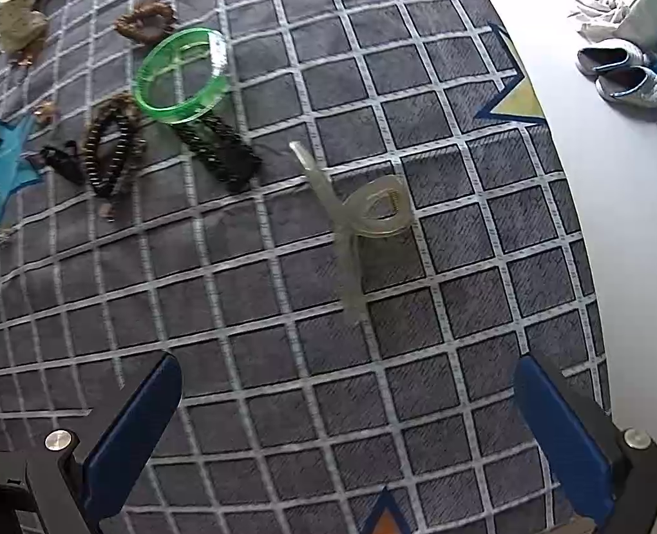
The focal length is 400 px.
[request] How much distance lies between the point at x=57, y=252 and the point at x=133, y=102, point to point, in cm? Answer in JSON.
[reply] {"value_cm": 12.9}
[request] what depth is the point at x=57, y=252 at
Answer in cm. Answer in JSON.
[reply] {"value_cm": 25.6}
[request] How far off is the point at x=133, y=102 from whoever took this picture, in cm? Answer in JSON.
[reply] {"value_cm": 25.5}
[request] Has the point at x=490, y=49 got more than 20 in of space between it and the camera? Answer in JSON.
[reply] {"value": false}
